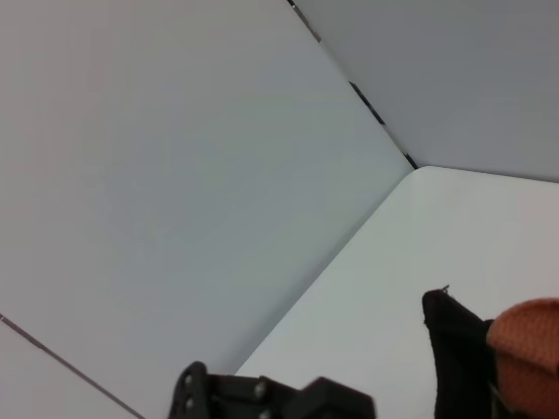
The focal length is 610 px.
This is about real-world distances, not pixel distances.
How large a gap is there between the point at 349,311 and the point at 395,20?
0.898ft

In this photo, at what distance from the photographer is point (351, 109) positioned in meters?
0.696

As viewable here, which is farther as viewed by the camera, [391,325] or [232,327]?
[232,327]

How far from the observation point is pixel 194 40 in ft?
2.002

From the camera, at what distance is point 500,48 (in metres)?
0.463

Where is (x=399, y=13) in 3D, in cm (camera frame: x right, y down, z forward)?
(10.4, -16.9, 52.9)

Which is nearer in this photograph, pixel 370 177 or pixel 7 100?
pixel 7 100

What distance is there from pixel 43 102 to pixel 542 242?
1.464 ft

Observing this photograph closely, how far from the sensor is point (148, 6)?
588 millimetres

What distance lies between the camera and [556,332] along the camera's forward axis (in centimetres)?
18.7

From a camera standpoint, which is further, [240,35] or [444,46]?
[240,35]

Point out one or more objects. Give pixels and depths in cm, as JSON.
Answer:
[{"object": "orange strap", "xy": [550, 338], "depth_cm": 18.6}]

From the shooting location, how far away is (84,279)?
1.967 feet

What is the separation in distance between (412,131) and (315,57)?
0.134 m

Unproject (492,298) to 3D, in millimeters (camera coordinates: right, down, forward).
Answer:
(168, 70, 481)

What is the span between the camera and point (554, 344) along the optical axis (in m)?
0.184

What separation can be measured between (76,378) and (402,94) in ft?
1.412

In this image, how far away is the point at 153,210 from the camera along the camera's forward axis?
61.7 cm
